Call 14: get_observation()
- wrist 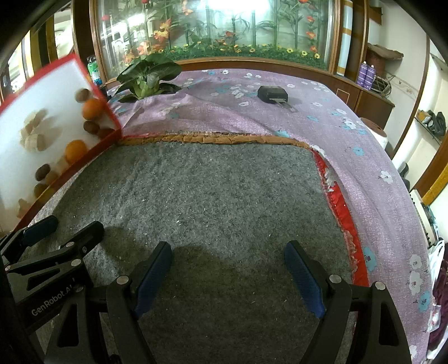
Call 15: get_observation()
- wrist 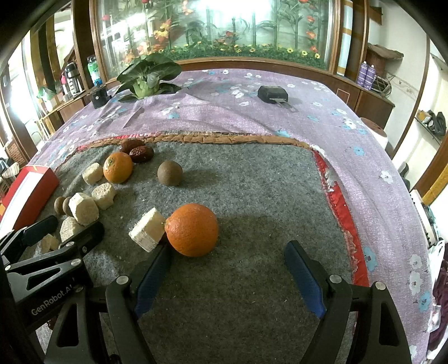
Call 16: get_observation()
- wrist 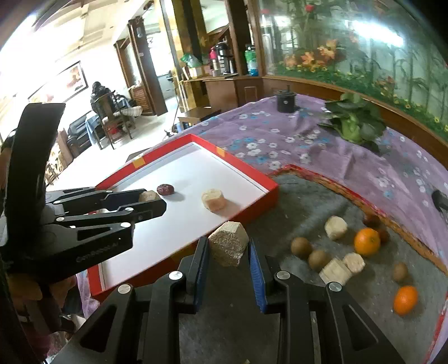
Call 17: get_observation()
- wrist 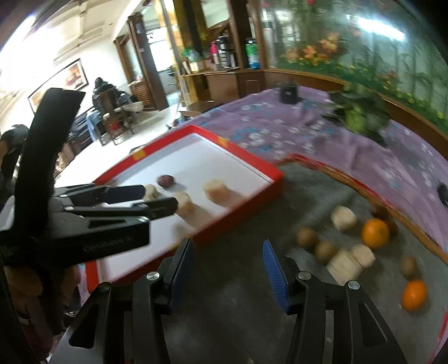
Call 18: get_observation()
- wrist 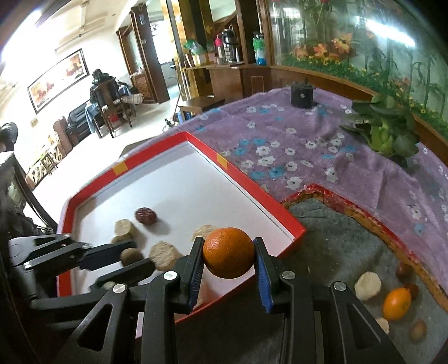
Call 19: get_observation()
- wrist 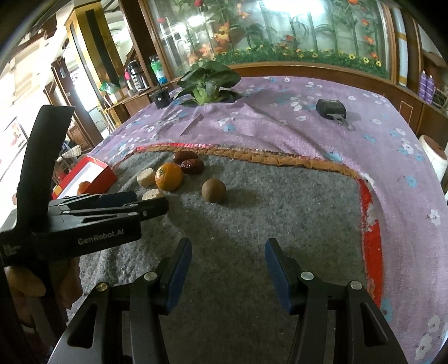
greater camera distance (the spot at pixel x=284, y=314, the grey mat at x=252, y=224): grey mat at x=252, y=224
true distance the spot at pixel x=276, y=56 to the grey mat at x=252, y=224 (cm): 127
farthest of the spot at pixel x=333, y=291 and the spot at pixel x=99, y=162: spot at pixel x=99, y=162
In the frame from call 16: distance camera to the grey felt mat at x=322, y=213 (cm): 19
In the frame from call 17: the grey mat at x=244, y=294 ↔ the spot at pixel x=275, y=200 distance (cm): 12
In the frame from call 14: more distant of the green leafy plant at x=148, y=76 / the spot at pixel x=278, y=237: green leafy plant at x=148, y=76
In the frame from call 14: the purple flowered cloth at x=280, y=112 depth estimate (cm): 26
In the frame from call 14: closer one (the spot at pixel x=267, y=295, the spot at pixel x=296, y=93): spot at pixel x=267, y=295
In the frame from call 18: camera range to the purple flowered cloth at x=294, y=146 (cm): 26
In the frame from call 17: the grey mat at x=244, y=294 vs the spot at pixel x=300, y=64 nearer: grey mat at x=244, y=294
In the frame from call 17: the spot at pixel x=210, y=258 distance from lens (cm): 17
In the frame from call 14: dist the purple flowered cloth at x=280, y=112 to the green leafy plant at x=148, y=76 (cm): 28
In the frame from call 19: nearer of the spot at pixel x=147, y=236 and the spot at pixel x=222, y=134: spot at pixel x=147, y=236
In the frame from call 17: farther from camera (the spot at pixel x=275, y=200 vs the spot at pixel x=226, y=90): spot at pixel x=226, y=90
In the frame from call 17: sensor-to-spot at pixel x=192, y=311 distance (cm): 13
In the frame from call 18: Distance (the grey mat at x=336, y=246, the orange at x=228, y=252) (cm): 12
